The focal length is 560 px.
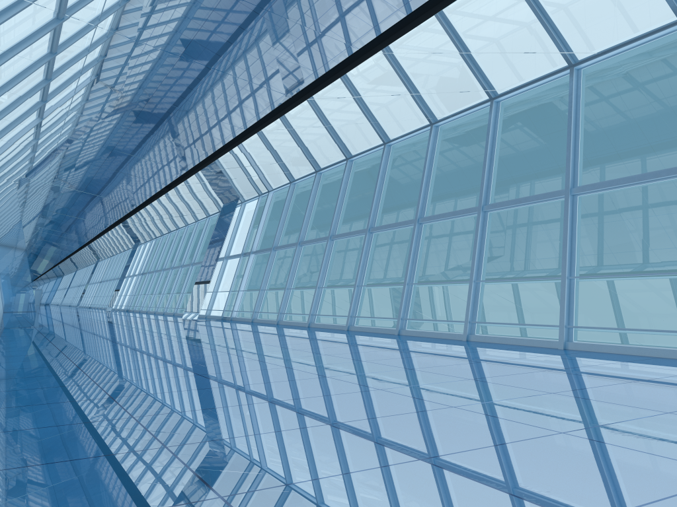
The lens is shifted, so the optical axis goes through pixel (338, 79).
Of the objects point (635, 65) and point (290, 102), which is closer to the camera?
point (290, 102)

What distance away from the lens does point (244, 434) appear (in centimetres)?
333

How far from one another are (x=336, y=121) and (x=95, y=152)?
6.19 metres

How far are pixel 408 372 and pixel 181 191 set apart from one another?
11912 mm

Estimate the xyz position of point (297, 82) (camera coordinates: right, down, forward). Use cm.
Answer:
(-59, 4, 796)

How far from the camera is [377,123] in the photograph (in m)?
11.7

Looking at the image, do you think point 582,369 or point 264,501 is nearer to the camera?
point 264,501

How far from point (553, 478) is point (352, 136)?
10.3 meters

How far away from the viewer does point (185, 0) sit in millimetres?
6460

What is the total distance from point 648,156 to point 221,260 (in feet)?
157

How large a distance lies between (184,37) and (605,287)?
170ft

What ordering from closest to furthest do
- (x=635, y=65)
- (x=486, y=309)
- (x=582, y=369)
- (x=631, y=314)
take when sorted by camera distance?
(x=582, y=369), (x=486, y=309), (x=631, y=314), (x=635, y=65)

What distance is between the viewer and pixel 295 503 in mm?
2205

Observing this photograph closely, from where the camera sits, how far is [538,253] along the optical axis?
47531 millimetres

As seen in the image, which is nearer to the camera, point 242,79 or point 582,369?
point 582,369

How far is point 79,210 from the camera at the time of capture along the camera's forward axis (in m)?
20.7

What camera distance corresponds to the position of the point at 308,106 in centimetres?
905

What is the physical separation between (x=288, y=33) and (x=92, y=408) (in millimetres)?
4160

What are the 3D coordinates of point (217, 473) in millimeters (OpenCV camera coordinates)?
(-562, 1830, 2593)

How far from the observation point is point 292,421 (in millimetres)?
3633

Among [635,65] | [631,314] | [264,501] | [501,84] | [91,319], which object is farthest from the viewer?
[635,65]

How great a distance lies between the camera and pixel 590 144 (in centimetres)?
5332

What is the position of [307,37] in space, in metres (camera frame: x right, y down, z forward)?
(-0.37, -0.50, 6.79)
